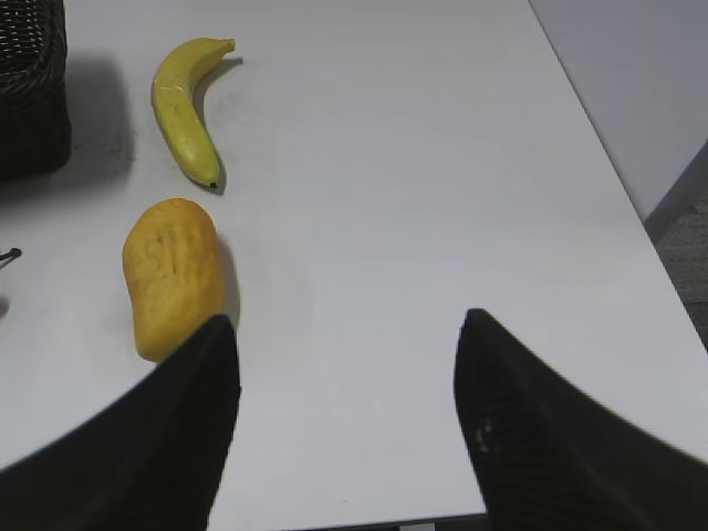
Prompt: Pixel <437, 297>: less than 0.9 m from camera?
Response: yep

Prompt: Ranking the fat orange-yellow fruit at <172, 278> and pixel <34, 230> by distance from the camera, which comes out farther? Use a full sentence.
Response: Seen from the camera, of the fat orange-yellow fruit at <172, 278> and pixel <34, 230> the further one is pixel <34, 230>.

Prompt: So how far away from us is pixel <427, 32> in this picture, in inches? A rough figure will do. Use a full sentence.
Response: Measured from the camera, pixel <427, 32> is 23 in away.

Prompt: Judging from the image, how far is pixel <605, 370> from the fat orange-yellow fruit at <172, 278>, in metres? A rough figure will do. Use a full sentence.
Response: Going straight from pixel <605, 370> to the fat orange-yellow fruit at <172, 278> covers 0.28 m.

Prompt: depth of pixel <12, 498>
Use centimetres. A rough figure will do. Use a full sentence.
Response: Relative to the camera, pixel <12, 498> sits at a depth of 6 cm.

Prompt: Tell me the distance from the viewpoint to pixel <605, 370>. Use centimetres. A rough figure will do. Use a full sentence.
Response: The depth of pixel <605, 370> is 36 cm.

